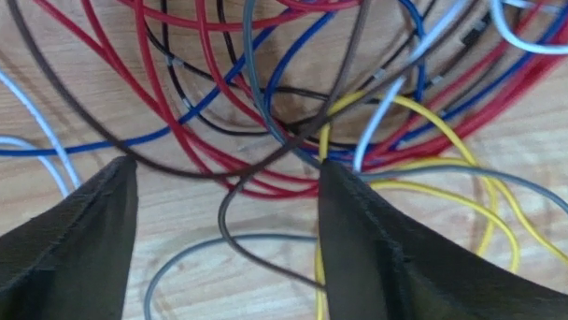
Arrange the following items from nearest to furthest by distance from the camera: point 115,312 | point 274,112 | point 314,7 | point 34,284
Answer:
point 34,284 < point 115,312 < point 314,7 < point 274,112

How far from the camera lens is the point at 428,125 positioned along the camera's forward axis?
170 millimetres

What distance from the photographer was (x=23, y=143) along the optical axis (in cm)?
16.8

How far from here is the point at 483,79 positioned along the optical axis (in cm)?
16.6

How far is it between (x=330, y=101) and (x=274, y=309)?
82 millimetres

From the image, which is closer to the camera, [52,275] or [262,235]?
[52,275]

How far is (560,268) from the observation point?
206 mm

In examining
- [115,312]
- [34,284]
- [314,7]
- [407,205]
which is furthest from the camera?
[407,205]

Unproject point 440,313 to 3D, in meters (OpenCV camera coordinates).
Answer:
(0.016, 0.016, 0.066)

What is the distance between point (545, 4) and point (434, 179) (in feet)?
0.189

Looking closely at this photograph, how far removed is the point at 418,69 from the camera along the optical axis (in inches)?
6.39

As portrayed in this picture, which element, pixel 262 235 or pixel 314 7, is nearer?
pixel 314 7

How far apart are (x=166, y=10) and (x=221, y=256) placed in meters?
0.083

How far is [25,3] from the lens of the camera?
0.146 m

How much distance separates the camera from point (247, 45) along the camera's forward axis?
140mm

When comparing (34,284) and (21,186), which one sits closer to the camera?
(34,284)

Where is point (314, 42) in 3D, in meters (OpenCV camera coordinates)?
(0.008, -0.031, 0.157)

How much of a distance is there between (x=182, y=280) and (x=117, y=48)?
0.271 ft

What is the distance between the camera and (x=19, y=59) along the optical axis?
15.4 cm

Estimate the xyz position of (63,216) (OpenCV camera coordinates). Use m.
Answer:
(-0.037, 0.010, 0.101)

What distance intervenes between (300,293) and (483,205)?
64 millimetres

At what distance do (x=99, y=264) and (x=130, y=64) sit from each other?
71mm

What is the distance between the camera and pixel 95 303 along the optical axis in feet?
0.326
